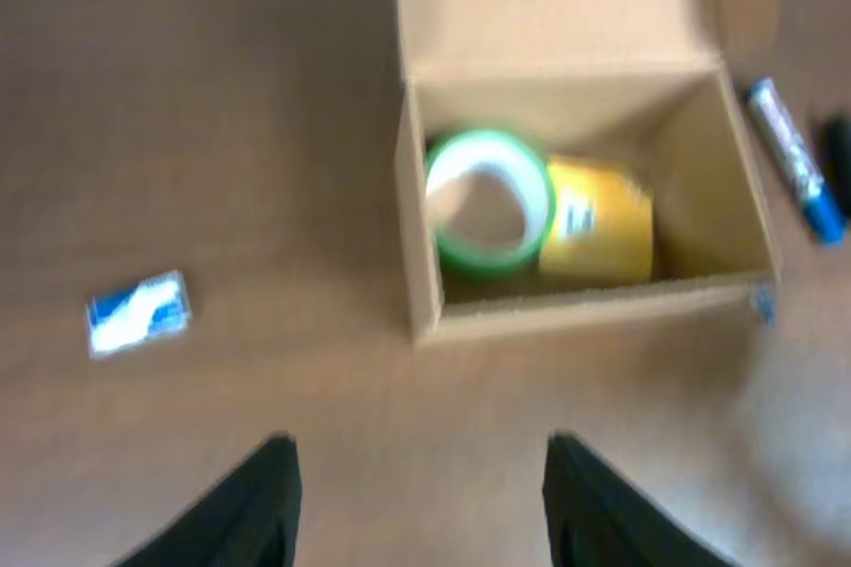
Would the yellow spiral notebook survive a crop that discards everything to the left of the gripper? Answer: Yes
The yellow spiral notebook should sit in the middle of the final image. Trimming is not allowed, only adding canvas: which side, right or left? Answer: Right
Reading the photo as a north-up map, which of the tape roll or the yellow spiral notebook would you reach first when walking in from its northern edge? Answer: The tape roll
